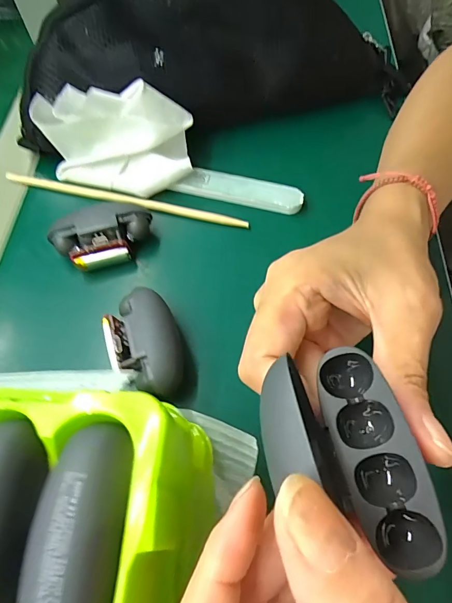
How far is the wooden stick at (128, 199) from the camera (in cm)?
28.2
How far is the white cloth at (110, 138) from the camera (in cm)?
27.5
